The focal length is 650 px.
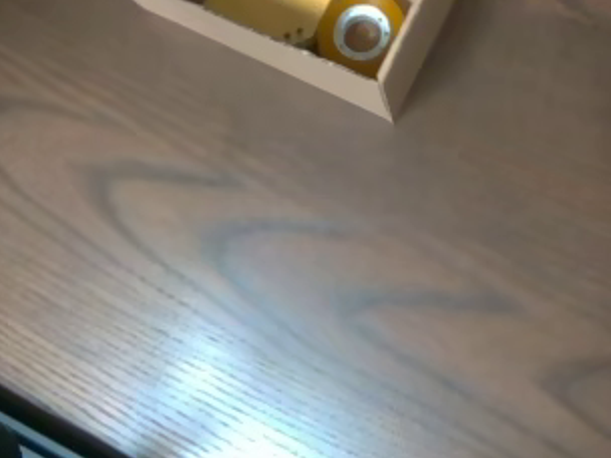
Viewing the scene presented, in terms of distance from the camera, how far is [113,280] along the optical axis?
0.454m

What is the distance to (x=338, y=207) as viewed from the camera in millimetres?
426

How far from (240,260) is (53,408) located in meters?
0.171

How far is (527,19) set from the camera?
16.04 inches

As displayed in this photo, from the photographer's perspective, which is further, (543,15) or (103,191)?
(103,191)

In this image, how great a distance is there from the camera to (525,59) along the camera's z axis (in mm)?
407

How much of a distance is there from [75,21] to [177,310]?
21.7cm

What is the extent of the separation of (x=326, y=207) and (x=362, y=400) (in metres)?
0.127

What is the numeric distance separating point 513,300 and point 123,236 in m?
0.263

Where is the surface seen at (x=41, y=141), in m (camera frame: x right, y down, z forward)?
(-0.187, -0.062, 0.467)

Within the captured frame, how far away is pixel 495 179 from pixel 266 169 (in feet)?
0.487

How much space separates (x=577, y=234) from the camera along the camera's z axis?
398 mm

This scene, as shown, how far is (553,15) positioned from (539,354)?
8.37 inches

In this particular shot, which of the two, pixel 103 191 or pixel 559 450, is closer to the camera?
pixel 559 450

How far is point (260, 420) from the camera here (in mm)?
432

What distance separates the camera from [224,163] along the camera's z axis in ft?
1.448

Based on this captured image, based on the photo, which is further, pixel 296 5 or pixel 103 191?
pixel 103 191

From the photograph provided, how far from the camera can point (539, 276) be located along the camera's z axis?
40.1cm

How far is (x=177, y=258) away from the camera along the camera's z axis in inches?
17.54

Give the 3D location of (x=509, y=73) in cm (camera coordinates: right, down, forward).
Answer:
(12.9, -9.8, 40.9)

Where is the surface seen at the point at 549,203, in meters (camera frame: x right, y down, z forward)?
(0.152, -0.016, 0.401)
